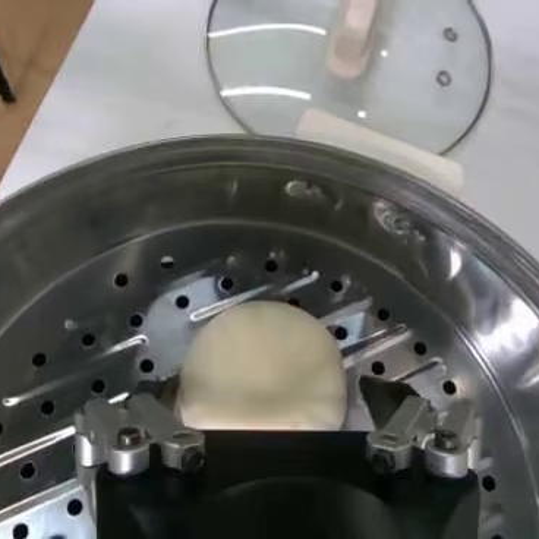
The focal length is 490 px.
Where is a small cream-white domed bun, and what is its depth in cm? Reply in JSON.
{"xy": [259, 366], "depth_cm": 19.8}
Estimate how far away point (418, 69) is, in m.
0.467
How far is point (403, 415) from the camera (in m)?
0.170
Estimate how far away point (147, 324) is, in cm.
24.0
